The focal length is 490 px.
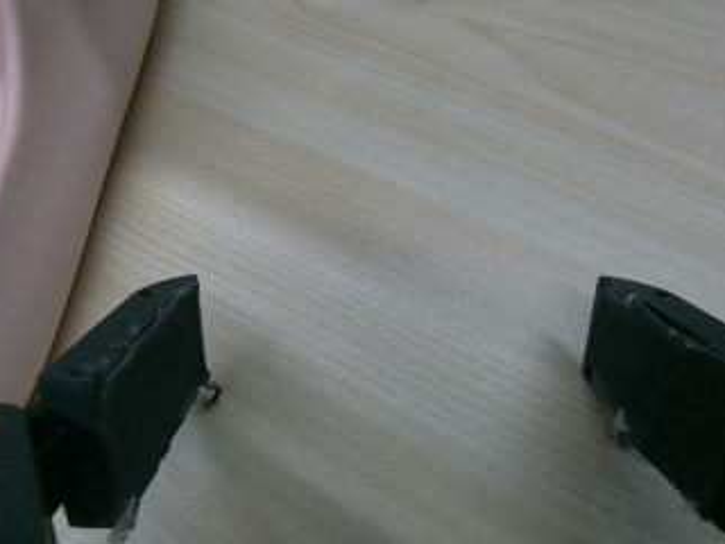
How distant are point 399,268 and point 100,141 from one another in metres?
0.084

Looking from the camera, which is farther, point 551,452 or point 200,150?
point 200,150

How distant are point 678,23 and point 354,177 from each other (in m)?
0.118

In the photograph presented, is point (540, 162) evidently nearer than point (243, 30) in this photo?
Yes

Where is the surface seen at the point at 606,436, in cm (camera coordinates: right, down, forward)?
(4.9, 3.3, 9.9)

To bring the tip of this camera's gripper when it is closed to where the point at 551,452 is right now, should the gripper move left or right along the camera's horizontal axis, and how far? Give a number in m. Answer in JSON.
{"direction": "right", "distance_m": 0.031}

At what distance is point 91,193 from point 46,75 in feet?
0.092

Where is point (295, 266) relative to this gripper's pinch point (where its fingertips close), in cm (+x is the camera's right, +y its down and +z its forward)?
(-2.2, -0.8, 0.6)

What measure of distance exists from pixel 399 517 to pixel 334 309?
4.5 cm

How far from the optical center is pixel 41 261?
10.5 centimetres

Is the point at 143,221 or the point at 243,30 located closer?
the point at 143,221

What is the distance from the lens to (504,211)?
0.411 feet

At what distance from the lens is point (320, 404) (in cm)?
10.3

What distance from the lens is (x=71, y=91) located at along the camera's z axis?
0.116m

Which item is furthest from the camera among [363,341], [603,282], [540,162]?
[540,162]

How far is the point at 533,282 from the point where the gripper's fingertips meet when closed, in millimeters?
34

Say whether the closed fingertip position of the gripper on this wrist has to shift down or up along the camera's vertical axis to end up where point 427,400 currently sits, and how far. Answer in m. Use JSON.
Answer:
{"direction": "down", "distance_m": 0.020}

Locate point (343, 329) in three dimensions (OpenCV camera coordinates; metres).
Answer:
(-0.004, 0.013, 0.111)

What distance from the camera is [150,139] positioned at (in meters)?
0.139

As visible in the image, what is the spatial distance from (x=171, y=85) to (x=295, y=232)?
0.069 meters

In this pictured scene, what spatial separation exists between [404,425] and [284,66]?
113 mm

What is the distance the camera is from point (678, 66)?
0.486 ft

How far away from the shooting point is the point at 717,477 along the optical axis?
6.2 centimetres

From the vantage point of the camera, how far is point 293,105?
144mm

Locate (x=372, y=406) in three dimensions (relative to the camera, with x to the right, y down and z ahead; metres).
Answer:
(0.002, 0.028, 0.103)

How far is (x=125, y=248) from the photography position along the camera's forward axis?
12.2cm

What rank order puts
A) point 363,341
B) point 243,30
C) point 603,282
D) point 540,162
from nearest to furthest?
point 603,282, point 363,341, point 540,162, point 243,30
